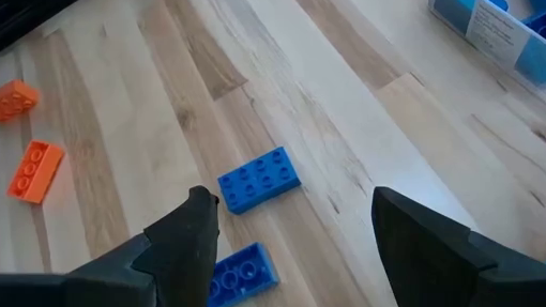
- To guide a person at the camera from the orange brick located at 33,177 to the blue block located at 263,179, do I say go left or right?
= right
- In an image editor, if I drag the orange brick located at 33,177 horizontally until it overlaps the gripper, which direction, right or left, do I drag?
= right
